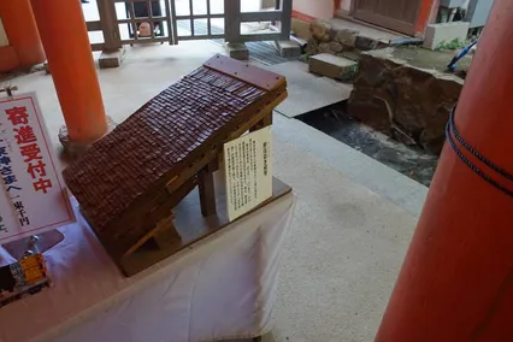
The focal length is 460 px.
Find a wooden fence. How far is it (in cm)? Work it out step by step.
Pixel: (171, 17)
Endpoints: (87, 22), (292, 0)
Span in the image = √((292 − 87)² + (22 − 0)²) = 206 px
True span ≈ 201.1 cm
Depth = focal length × true span / span in the image = 460 × 201.1 / 206 = 449.1 cm
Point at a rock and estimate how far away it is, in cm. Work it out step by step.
Pixel: (404, 99)
Endpoints: (357, 76), (447, 119)
Span in the image = √((447 − 357)² + (119 − 76)²) = 100 px
True span ≈ 78.4 cm
Depth = focal length × true span / span in the image = 460 × 78.4 / 100 = 360.6 cm
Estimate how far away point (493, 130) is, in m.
0.733
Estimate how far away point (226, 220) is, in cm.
136.7
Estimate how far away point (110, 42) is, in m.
4.589
